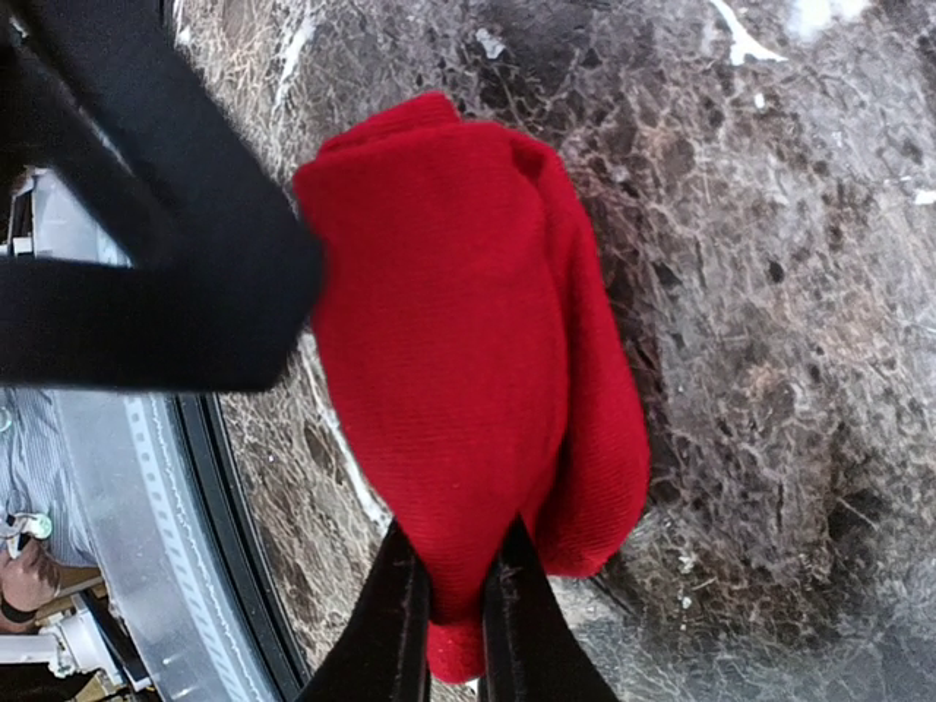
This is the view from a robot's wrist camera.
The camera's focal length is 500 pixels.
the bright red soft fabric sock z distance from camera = 0.060 metres.
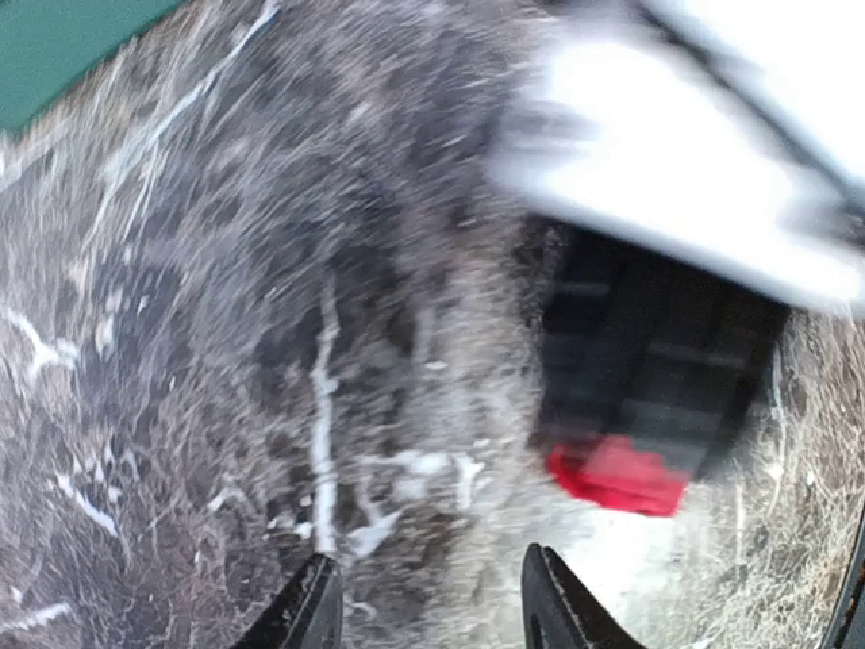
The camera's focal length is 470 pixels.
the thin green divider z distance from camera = 0.176 metres.
